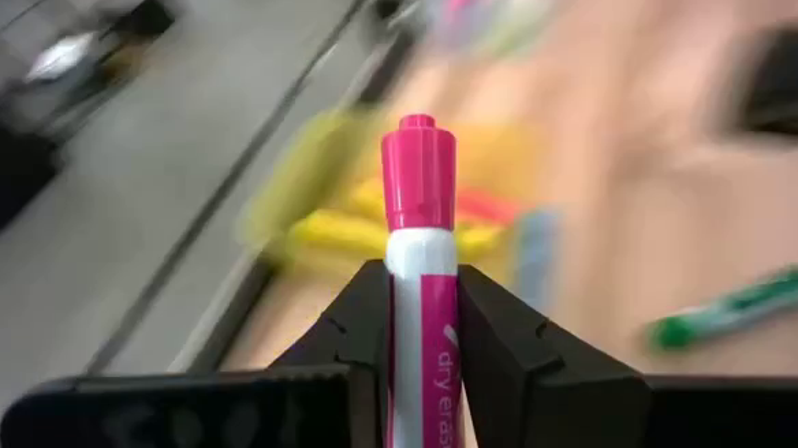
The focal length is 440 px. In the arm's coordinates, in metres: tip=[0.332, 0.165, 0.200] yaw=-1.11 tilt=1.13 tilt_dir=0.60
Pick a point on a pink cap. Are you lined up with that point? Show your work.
Pink cap: at (420, 176)
Going straight down, the gripper lands at: (427, 283)
Error right in the picture ≈ 0.005 m
Error up in the picture ≈ 0.008 m
Picture right, in the arm's axes = (cos(yaw), sin(yaw)) = (cos(-1.11), sin(-1.11)) = (0.445, -0.896)
Picture up, in the arm's axes = (-sin(yaw), cos(yaw)) = (0.896, 0.445)
Move = error right × picture right + error up × picture up = 0.005 × (0.445, -0.896) + 0.008 × (0.896, 0.445) = (0.009, -0.001) m
Goal = tip + move = (0.332, 0.165) + (0.009, -0.001) = (0.341, 0.164) m
Length of the move = √(0.009² + (-0.001)²) = 0.009 m
Lined up (within 0.02 m)? 0.009 < 0.02, so yes
